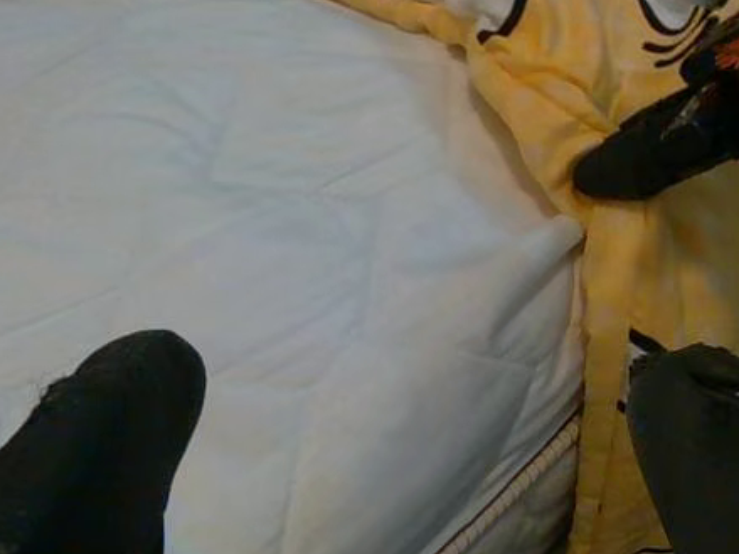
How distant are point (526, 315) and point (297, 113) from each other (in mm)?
170

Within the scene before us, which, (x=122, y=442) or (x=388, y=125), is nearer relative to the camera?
(x=122, y=442)

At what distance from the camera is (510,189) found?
0.34 m

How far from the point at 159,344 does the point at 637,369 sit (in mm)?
69

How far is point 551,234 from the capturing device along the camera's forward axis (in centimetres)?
32.2

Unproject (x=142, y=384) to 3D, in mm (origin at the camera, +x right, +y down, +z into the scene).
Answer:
(-27, 13, 82)

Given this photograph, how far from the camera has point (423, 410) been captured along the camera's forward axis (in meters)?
0.29

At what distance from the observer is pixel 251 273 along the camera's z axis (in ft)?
1.05

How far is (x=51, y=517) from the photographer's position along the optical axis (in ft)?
0.20

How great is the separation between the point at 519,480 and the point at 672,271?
0.409 feet

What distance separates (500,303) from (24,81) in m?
0.32

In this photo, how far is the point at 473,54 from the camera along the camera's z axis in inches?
15.10

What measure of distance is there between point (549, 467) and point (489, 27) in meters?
0.23

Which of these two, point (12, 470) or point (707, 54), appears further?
point (707, 54)

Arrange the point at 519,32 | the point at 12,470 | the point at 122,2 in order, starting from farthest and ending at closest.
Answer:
the point at 122,2 > the point at 519,32 > the point at 12,470

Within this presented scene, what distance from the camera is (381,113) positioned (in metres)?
0.38

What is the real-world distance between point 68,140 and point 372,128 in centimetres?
17.0

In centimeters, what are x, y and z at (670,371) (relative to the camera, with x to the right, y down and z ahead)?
(4.0, 1.3, 9.3)

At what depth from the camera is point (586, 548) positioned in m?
0.42

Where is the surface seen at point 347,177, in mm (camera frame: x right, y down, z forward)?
(-11, -49, 351)

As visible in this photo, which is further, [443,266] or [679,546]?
[443,266]

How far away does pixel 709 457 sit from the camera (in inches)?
3.17

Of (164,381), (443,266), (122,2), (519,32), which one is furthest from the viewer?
(122,2)
